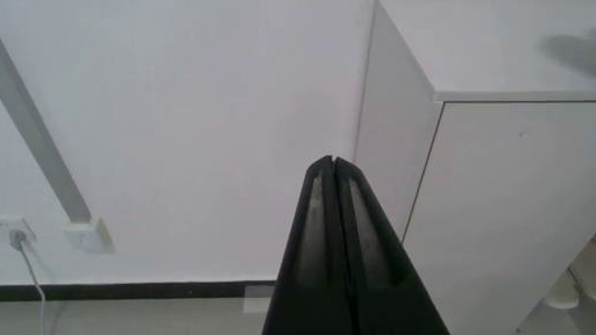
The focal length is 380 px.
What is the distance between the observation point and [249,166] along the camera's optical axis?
2.646ft

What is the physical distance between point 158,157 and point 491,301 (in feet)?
2.247

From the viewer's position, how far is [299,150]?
783mm

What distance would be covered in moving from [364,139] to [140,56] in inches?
16.32

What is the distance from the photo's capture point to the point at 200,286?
104.7cm

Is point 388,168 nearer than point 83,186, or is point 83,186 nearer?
point 388,168

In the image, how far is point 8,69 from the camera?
64.8cm

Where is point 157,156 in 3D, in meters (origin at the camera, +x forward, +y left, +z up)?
(0.778, 0.288, 0.022)

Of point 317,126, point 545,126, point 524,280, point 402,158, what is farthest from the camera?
point 317,126

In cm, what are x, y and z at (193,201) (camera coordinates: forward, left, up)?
(86.2, 23.9, -7.9)

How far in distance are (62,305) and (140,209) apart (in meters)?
0.464

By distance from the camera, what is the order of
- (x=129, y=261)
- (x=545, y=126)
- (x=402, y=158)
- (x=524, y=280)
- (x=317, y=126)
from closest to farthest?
(x=545, y=126)
(x=402, y=158)
(x=524, y=280)
(x=317, y=126)
(x=129, y=261)

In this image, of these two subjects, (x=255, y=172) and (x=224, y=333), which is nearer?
(x=255, y=172)

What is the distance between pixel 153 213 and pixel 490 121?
0.743 m

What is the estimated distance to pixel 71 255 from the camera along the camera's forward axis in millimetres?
955

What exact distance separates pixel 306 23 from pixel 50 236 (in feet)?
2.578

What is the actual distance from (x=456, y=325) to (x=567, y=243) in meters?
0.250

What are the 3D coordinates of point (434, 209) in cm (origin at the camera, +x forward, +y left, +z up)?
(46.0, -16.7, -5.3)

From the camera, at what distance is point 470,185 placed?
44.0cm

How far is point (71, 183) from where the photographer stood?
804 millimetres

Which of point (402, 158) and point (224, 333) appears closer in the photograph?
point (402, 158)

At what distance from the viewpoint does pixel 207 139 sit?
0.758m

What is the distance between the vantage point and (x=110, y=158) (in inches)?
30.49
